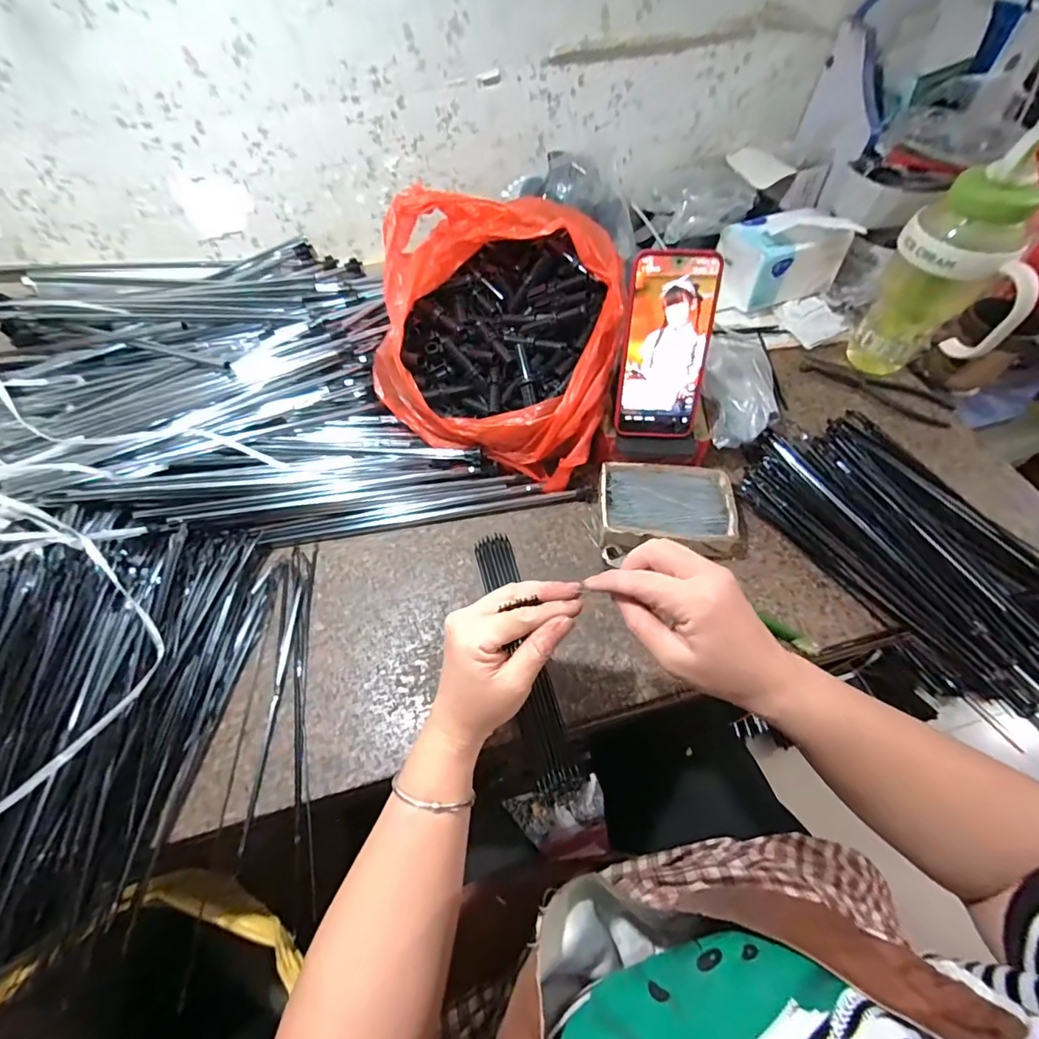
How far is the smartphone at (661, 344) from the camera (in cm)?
44.8
